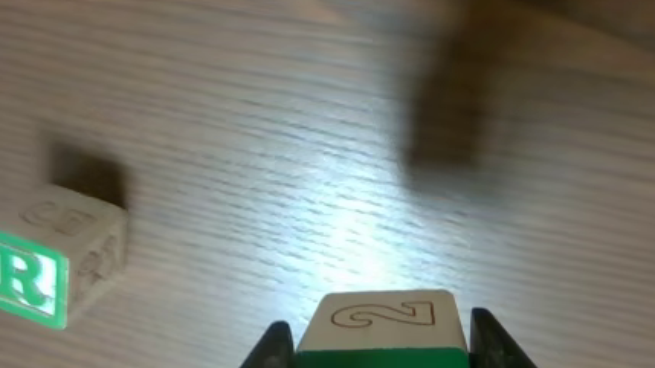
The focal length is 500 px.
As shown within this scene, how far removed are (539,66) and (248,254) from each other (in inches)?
4.27

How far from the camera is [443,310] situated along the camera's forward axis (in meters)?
0.093

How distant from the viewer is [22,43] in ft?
0.526

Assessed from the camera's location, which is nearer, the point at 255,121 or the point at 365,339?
the point at 365,339

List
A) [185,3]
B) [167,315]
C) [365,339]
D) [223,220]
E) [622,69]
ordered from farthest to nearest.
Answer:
[167,315]
[223,220]
[185,3]
[622,69]
[365,339]

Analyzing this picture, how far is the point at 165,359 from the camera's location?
19.8cm

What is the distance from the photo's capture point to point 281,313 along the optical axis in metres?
0.177

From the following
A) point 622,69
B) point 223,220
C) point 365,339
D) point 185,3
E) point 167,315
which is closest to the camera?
point 365,339

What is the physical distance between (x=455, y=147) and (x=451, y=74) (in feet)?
0.069

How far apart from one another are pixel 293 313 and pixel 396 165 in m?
0.067

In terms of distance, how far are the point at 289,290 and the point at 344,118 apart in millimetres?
65

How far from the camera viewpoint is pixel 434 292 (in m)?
0.103

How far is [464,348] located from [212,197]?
0.107 meters

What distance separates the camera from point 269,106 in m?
0.149

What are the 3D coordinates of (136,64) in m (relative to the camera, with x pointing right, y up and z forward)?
(-0.057, 0.036, 0.154)

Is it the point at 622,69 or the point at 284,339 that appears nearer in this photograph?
the point at 284,339

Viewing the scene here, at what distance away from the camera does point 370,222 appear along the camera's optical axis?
155mm

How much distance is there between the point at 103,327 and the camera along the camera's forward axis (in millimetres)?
200

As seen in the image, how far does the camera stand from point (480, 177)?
0.141 m

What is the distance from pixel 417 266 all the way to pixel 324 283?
0.032 metres

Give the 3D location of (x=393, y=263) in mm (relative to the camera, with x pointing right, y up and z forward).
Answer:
(21, -25, 159)

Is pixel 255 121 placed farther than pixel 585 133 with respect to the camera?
Yes

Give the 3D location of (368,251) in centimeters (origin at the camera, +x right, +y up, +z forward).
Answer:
(1.4, -2.2, 15.9)
